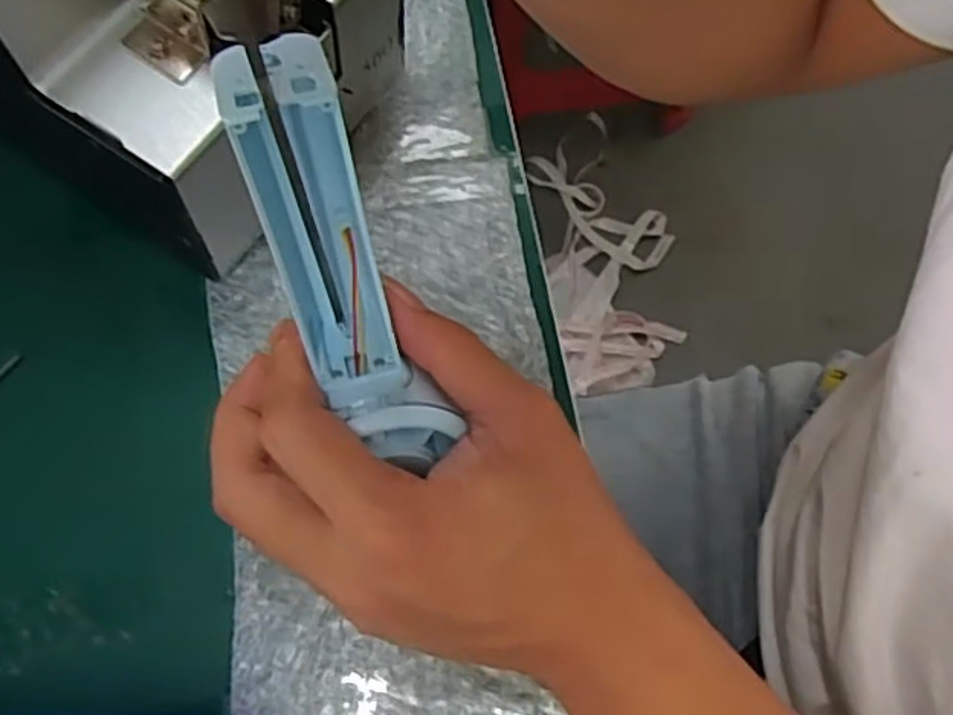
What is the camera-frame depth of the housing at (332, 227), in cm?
23.3
